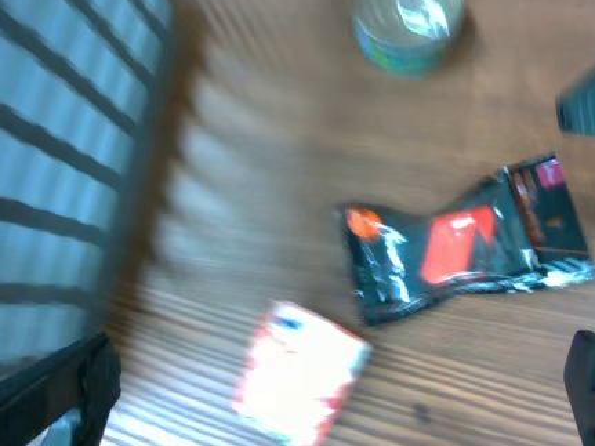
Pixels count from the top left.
In this image, the packet at <500, 245> sits on the gripper's right.
Depth-wise, along the approach, the packet at <500, 245> lies in front of the fingers by 6.5 in.
